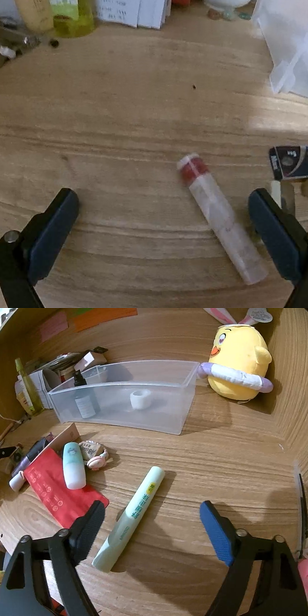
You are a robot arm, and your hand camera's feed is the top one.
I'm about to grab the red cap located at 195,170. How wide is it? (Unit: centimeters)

roughly 1.4cm

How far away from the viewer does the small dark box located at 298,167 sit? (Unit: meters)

roughly 0.134m

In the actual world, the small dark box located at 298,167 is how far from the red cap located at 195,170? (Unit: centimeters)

roughly 7.9cm

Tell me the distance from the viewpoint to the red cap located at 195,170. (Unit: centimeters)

roughly 12.1cm

